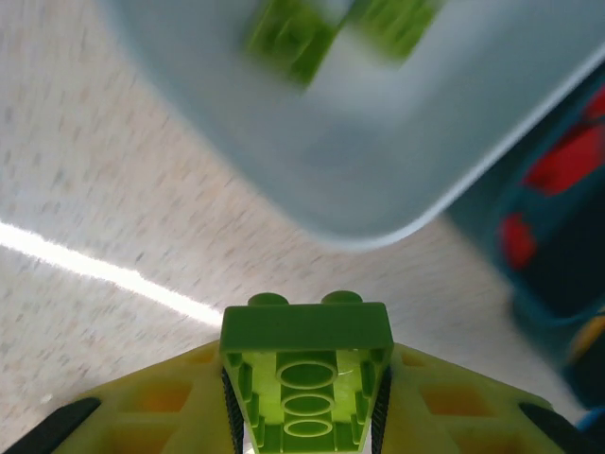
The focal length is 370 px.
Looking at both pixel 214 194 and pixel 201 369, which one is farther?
pixel 214 194

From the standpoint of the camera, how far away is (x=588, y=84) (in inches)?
6.76

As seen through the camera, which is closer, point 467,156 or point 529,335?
point 467,156

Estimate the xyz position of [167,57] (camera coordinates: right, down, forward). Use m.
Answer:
(-0.059, -0.074, 0.160)

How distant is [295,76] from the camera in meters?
0.160

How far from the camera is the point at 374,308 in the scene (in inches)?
2.90

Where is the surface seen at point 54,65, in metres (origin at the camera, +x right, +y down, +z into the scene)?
(-0.101, -0.065, 0.148)

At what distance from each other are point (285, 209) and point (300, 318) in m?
0.069

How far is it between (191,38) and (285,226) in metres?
0.108

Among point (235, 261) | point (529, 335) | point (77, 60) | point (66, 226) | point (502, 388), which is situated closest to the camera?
point (502, 388)

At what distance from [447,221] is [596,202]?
13.5cm

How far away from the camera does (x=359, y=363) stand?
0.076 meters

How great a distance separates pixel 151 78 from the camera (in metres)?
0.106

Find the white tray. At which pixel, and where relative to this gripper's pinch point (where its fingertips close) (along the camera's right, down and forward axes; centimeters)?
[398,160], offset (4.9, -6.9, 10.1)

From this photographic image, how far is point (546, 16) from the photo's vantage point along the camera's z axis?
0.189 metres

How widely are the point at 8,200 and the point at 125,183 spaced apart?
4.9cm

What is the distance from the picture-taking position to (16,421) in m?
0.209

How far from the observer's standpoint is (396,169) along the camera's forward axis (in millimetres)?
190
